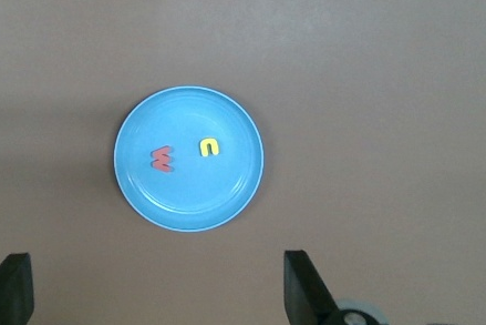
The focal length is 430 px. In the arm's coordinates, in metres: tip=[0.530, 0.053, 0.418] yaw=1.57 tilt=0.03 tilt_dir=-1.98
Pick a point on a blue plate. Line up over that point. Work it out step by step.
Blue plate: at (188, 154)
Spot straight below the gripper: (186, 114)
Error right in the picture ≈ 0.003 m
Error up in the picture ≈ -0.055 m
Picture right, in the arm's axes = (cos(yaw), sin(yaw)) = (cos(1.57), sin(1.57)) = (0.001, 1.000)
Picture up, in the arm's axes = (-sin(yaw), cos(yaw)) = (-1.000, 0.001)
Move = error right * picture right + error up * picture up = 0.003 * (0.001, 1.000) + (-0.055) * (-1.000, 0.001) = (0.055, 0.003) m
Goal = tip + move = (0.530, 0.053) + (0.055, 0.003) = (0.585, 0.056) m
Length of the move = sqrt(0.055^2 + 0.003^2) = 0.055 m
Already lined up (within 0.02 m)? 0.055 >= 0.02, so no
